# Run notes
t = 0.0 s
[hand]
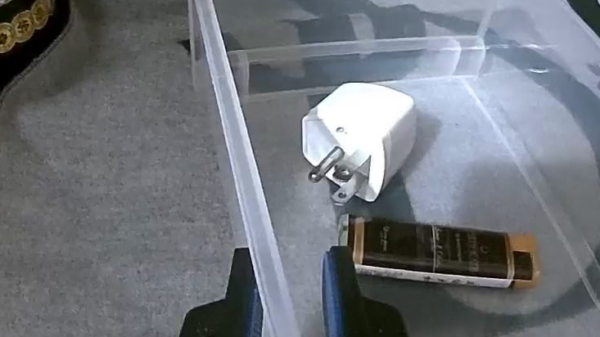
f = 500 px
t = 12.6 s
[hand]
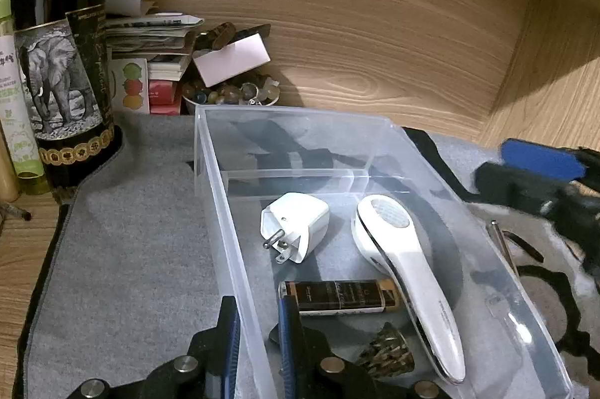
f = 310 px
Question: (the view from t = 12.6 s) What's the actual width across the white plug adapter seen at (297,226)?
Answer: 48mm.

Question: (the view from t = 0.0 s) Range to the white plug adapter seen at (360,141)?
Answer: 183mm.

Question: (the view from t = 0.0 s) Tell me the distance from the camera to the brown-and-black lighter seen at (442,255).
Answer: 175mm.

